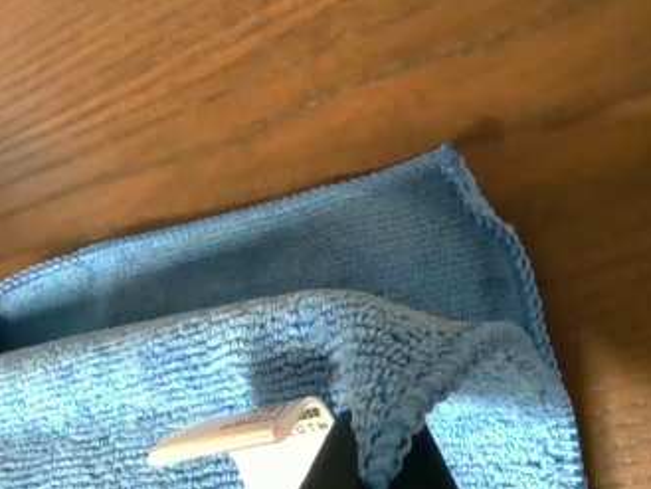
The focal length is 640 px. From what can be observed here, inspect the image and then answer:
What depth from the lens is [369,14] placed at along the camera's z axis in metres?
0.177

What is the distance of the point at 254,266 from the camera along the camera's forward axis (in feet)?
0.618

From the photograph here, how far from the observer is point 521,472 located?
0.142m

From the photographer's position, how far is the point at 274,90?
191 mm

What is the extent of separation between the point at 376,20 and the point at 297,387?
0.100 m

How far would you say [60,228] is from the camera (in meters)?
0.234

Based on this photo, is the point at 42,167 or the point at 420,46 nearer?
the point at 420,46

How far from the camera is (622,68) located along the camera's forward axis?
0.142 meters

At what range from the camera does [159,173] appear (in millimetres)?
212

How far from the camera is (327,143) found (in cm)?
18.0

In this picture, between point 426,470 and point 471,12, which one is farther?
point 471,12

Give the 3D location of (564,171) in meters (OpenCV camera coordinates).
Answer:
(0.056, -0.017, 0.147)

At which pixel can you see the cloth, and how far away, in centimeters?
(121,363), 17.8 centimeters

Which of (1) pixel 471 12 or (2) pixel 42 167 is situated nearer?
(1) pixel 471 12

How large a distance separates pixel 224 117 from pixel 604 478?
143 mm

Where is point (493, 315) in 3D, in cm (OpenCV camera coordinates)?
(4.0, 1.7, 15.1)

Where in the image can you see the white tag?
(236, 440)

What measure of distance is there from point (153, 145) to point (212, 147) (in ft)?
0.083

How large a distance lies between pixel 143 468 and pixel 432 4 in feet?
0.474
